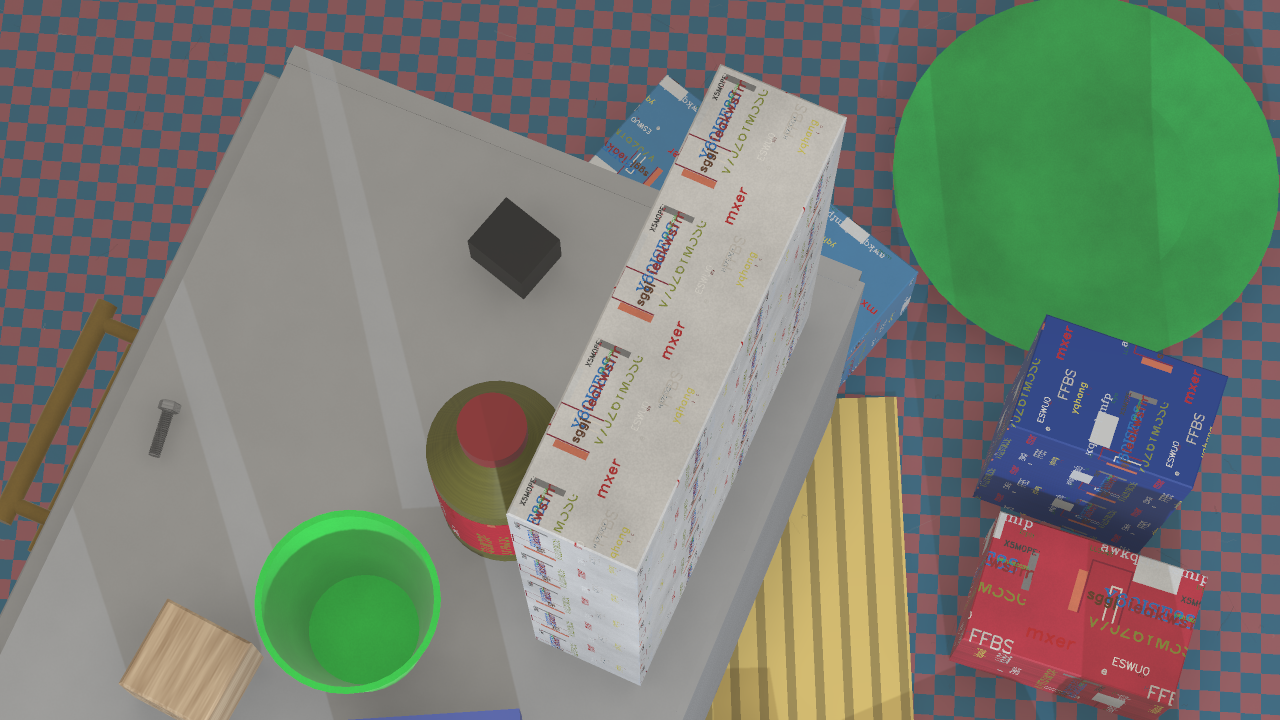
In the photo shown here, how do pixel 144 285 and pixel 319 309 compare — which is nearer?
pixel 319 309

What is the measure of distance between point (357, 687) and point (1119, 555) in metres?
0.48

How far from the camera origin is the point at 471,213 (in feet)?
4.46

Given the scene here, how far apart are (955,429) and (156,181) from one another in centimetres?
48.7

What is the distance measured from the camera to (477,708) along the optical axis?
129.7 cm

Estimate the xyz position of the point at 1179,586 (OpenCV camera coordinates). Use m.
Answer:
(0.289, 0.121, 1.502)

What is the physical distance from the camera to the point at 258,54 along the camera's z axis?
1662 mm

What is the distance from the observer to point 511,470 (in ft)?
3.96

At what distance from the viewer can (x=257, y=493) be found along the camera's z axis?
132.4cm

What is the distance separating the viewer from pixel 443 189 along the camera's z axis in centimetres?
136.4

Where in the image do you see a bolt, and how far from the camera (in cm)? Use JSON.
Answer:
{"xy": [163, 425], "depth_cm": 132.6}

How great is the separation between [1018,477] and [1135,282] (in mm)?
170

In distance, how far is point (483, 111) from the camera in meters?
1.65

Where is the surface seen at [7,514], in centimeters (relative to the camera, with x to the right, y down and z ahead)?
(-30.8, 7.5, 136.5)

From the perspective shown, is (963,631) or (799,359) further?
(963,631)

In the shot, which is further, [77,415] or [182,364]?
[77,415]

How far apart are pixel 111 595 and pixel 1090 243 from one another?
0.62 metres

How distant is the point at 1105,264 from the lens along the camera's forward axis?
63.83 inches
